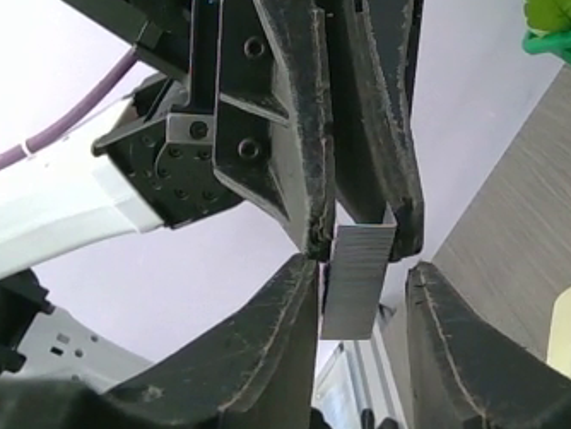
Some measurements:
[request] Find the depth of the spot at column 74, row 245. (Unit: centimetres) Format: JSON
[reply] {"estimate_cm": 38.0}
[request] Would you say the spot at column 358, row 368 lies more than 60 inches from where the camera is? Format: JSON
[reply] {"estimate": false}
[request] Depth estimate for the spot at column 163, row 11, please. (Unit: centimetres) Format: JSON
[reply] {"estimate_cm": 27.3}
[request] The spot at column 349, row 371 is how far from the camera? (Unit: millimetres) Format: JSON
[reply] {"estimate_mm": 811}
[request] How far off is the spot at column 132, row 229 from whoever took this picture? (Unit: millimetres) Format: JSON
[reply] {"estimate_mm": 360}
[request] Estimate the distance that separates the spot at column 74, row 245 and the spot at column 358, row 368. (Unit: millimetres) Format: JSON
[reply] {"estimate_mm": 485}
